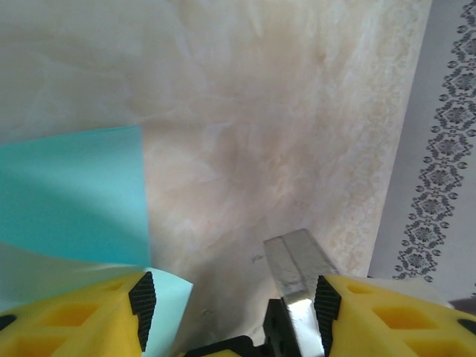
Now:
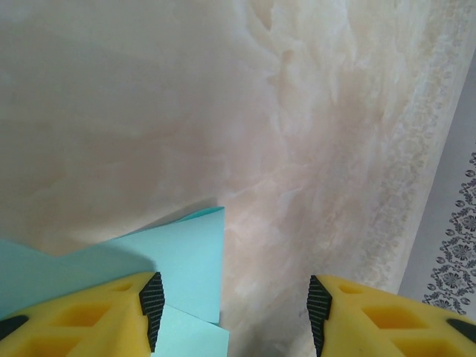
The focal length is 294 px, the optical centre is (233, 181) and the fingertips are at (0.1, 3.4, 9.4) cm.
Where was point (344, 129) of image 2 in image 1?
[276, 65]
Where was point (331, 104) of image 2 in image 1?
[254, 35]
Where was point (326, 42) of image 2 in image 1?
out of view
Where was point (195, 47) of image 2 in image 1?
out of view
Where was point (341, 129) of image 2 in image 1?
[273, 66]
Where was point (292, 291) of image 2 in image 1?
[238, 234]
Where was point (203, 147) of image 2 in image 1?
[89, 60]
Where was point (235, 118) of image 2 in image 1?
[125, 32]
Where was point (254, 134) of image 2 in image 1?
[156, 54]
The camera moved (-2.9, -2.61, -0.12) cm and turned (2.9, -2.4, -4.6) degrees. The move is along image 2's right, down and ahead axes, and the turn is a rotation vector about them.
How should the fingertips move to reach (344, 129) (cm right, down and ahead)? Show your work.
In image 1: (276, 65)
Lens distortion: small
With the camera's turn undone = (276, 65) rotated by (-2.9, 2.4, 4.6) degrees = (296, 85)
Disparity in x = 296 - 344 = -48 px
Pixels from centre = 296 - 233 = 63 px
Depth = (focal length · move right - pixels from centre · move ahead) / disparity = (294 · (-2.9) - 63 · (-0.12)) / (-48) = (-852.6 - (-7.56)) / (-48) = -845.04 / (-48) = 17.6 cm
Right of the camera = (x - centre x) · depth / focal length = (344 - 233) · 17.6 / 294 = 6.6 cm
Down from the camera = (y - centre y) · depth / focal length = (129 - 181) · 17.6 / 294 = -3.1 cm
Offset = (right, down, depth) - fingertips = (6.6, -3.1, 17.6) - (0.1, 3.4, 9.4) = (6.5, -6.5, 8.2) cm
If I closed now, would that point be between the fingertips? no
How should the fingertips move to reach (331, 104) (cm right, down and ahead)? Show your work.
In image 1: (254, 35)
Lens distortion: small
With the camera's turn undone = (254, 35) rotated by (-2.9, 2.4, 4.6) degrees = (277, 55)
Disparity in x = 277 - 331 = -54 px
Pixels from centre = 277 - 233 = 44 px
Depth = (focal length · move right - pixels from centre · move ahead) / disparity = (294 · (-2.9) - 44 · (-0.12)) / (-54) = (-852.6 - (-5.28)) / (-54) = -847.32 / (-54) = 15.7 cm
Right of the camera = (x - centre x) · depth / focal length = (331 - 233) · 15.7 / 294 = 5.2 cm
Down from the camera = (y - centre y) · depth / focal length = (104 - 181) · 15.7 / 294 = -4.1 cm
Offset = (right, down, depth) - fingertips = (5.2, -4.1, 15.7) - (0.1, 3.4, 9.4) = (5.1, -7.5, 6.3) cm
If I closed now, would that point be between the fingertips? no
